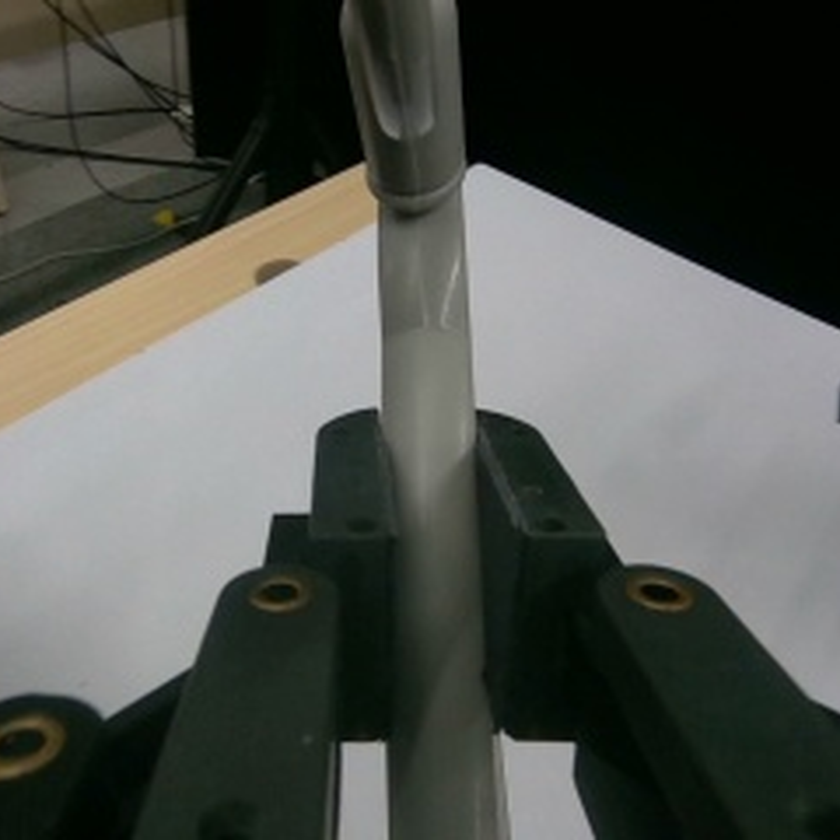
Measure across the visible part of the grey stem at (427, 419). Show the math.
Actual span: about 1.3 cm
Edge pixels: (382, 422), (473, 417)
Apparent span = sqrt((473 - 382)^2 + (422 - 417)^2) = 91 px
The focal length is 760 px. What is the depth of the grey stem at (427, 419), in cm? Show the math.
Depth = focal length * actual span / apparent span = 760 * 1.3 / 91 = 10.9 cm
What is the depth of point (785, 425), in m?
0.505
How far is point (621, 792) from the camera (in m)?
0.067
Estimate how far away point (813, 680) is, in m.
0.377
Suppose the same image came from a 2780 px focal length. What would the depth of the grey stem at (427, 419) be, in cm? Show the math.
Depth = focal length * actual span / apparent span = 2780 * 1.3 / 91 = 39.7 cm
